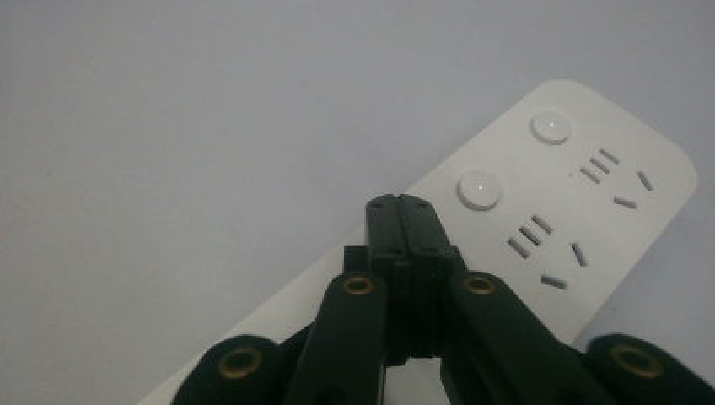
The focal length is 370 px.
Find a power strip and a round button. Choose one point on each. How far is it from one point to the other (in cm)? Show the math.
Power strip: at (559, 193), depth ≈ 12.6 cm
Round button: at (478, 189), depth ≈ 12.4 cm
Difference across the image ≈ 2.9 cm
Depth difference = 12.6 - 12.4 = 0.2 cm
Total distance = sqrt(difference across the image^2 + depth difference^2) = sqrt(2.9^2 + 0.2^2) = 2.9 cm
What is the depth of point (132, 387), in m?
0.123
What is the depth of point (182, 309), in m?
0.136
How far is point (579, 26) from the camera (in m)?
0.216
